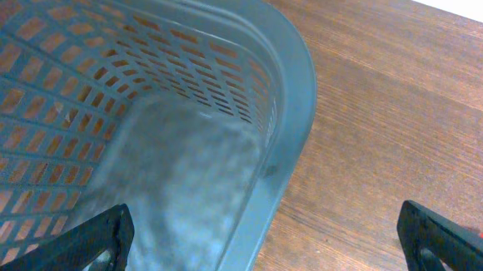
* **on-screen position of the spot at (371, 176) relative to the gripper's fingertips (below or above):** above
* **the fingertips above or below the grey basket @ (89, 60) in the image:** below
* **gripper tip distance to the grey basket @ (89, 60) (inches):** 13.7
